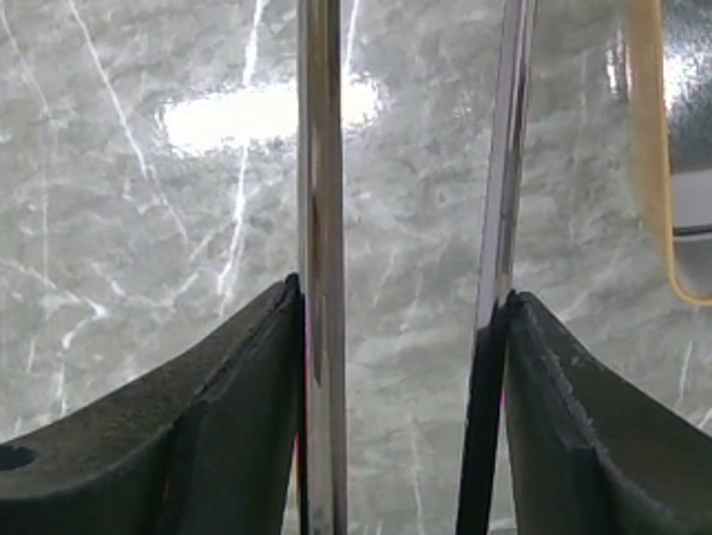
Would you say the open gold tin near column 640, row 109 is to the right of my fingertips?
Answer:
Yes.
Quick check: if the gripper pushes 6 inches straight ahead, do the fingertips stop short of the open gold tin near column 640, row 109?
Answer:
No.
